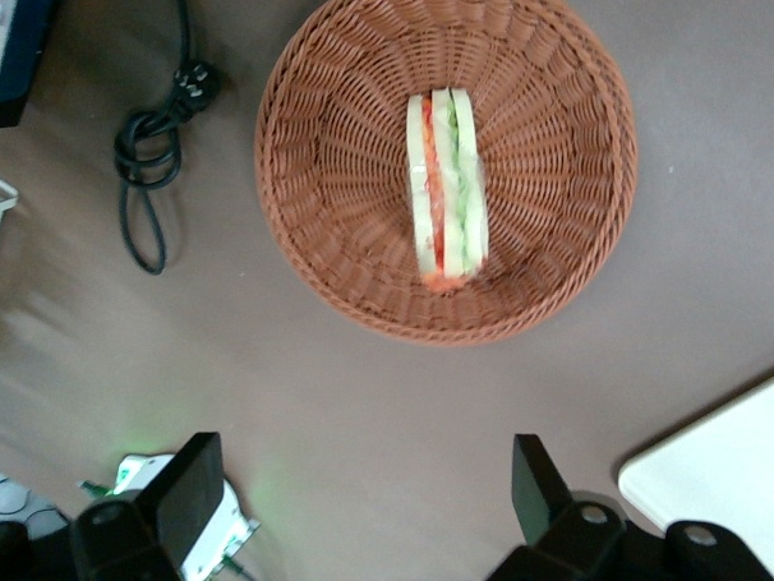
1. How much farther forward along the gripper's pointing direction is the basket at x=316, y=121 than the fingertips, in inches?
11.0 inches
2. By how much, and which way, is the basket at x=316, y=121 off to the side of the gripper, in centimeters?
Left 6.4 centimeters
